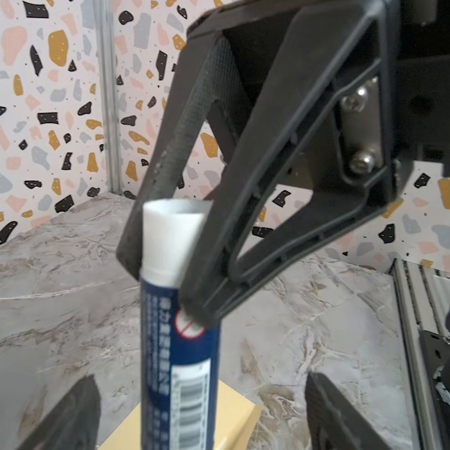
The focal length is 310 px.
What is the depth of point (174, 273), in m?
0.08
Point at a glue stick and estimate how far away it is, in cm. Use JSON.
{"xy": [179, 359], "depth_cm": 8.4}
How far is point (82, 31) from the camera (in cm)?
68.4
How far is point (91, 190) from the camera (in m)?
0.83
